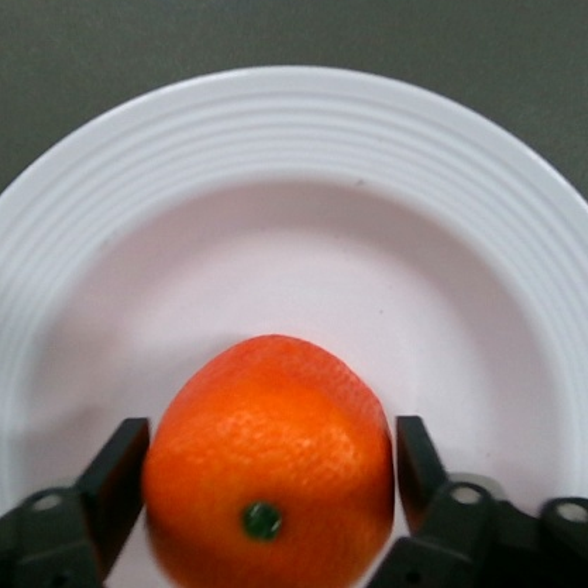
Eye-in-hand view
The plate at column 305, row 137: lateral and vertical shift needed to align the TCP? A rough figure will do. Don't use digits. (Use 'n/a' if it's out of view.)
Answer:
right: zero inches, then up: four inches
